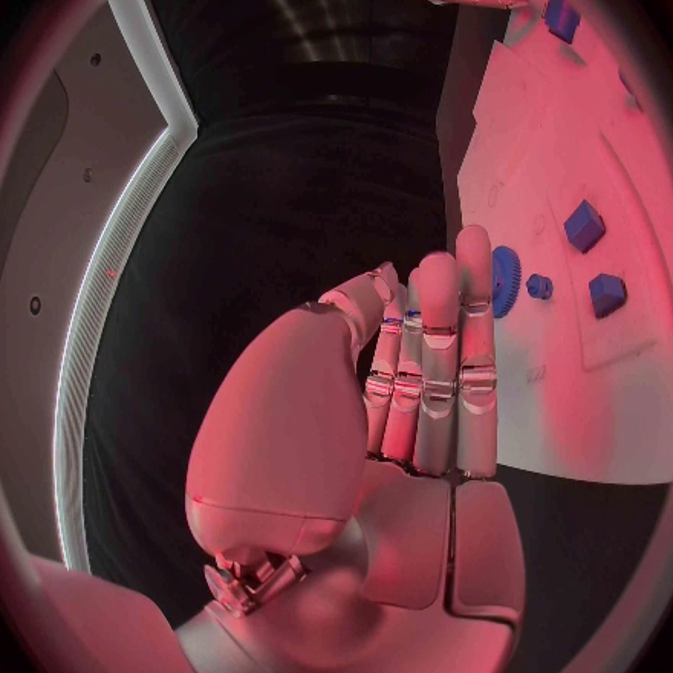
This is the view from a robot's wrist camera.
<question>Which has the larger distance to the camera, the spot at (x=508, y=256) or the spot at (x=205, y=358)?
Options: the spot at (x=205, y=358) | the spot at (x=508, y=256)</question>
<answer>the spot at (x=205, y=358)</answer>
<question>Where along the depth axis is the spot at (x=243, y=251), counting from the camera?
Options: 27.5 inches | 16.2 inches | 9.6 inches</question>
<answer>27.5 inches</answer>
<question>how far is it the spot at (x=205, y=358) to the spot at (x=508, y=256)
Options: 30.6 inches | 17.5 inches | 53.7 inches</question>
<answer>30.6 inches</answer>
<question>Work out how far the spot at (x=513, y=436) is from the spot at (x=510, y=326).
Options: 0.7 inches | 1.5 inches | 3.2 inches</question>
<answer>3.2 inches</answer>
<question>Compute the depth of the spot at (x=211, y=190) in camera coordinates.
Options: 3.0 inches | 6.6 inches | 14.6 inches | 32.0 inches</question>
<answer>32.0 inches</answer>
